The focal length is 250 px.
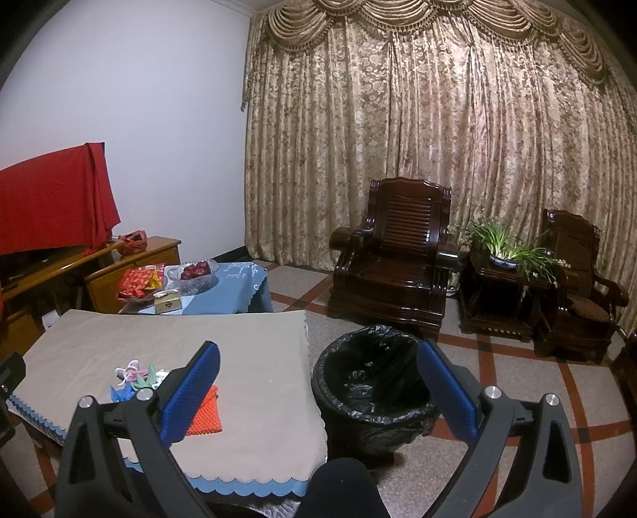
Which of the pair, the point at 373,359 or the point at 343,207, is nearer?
the point at 373,359

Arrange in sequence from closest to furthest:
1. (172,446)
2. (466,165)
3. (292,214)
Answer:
1. (172,446)
2. (466,165)
3. (292,214)

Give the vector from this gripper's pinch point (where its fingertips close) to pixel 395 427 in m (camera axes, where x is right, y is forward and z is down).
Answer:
(0.155, 0.284, 0.283)

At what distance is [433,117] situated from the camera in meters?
1.656

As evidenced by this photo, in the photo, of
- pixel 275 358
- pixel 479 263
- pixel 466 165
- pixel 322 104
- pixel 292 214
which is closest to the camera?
pixel 275 358

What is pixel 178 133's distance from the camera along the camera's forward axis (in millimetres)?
1770

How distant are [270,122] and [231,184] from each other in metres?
0.848

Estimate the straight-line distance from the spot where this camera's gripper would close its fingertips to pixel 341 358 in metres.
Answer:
0.580

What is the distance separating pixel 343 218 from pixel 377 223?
501 mm

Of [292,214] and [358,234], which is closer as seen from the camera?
[358,234]

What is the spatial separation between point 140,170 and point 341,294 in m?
1.959

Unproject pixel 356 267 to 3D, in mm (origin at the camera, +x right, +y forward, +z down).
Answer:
(258, 1683, -28)

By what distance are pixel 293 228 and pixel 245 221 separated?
0.701 metres

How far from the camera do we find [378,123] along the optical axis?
188.5cm

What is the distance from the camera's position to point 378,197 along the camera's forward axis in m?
1.969

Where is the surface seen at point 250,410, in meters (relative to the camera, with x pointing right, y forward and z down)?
(-0.156, 0.479, 0.314)

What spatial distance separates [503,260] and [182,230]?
2742 mm

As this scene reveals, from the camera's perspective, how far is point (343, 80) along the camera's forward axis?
74.16 inches

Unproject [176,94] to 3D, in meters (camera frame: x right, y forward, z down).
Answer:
(-1.352, 1.557, -1.677)

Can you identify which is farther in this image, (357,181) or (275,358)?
(357,181)

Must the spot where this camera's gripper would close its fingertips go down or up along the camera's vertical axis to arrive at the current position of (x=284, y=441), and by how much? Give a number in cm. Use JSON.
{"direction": "down", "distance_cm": 30.7}

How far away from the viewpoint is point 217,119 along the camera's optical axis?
6.973 ft

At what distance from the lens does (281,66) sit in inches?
81.50

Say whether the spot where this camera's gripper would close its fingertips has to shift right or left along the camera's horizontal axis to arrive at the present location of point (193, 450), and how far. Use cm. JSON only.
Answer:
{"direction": "left", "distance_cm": 26.1}

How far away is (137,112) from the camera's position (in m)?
1.286

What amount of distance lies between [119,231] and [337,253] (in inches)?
83.38

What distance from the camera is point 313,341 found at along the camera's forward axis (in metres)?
1.511
